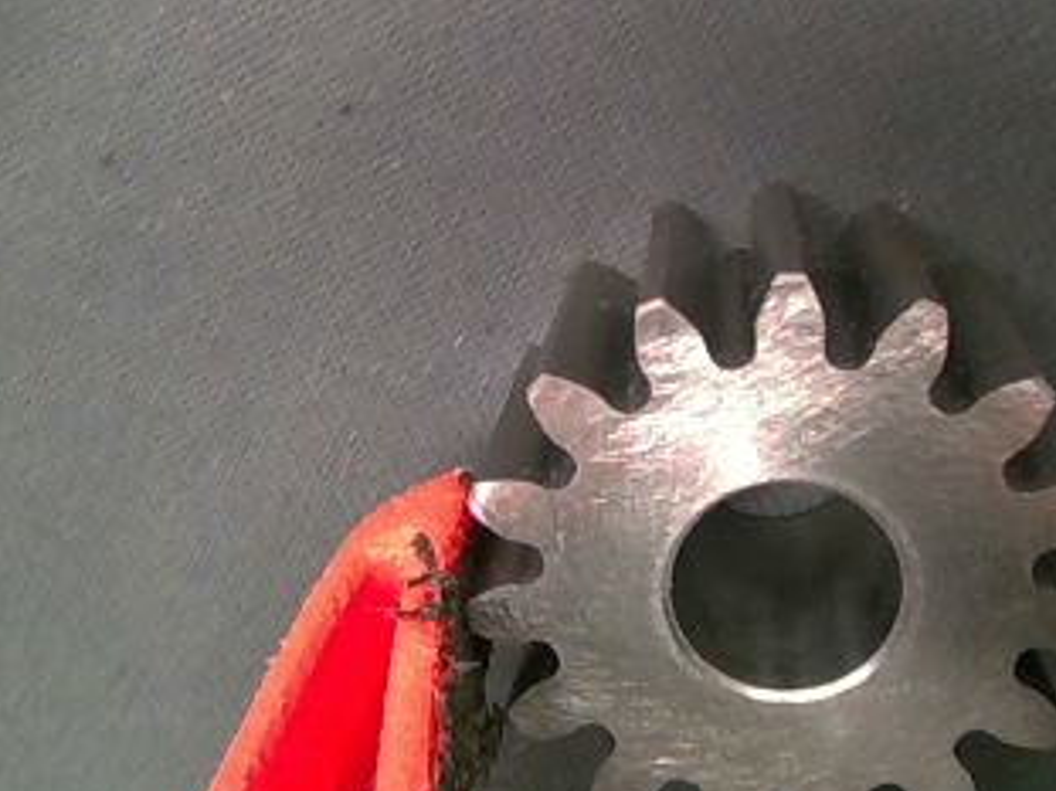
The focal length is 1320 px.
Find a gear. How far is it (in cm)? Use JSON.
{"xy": [789, 595], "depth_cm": 9.2}
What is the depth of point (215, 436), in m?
0.113
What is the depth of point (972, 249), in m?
0.106
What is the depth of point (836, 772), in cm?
8.5
